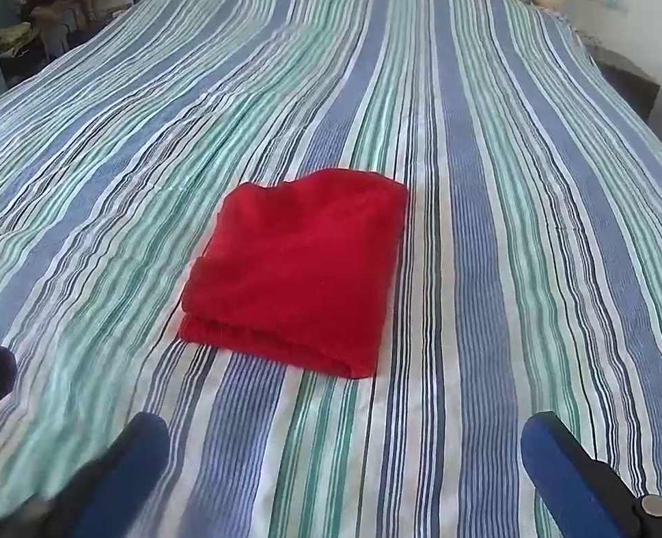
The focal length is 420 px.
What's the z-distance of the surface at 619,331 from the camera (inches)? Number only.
14.9
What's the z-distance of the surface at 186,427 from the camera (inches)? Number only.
11.7
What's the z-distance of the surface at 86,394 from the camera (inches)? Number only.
11.9
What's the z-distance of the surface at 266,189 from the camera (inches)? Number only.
18.7
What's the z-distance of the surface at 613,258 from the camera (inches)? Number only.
17.8
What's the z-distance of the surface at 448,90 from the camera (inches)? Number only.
30.6
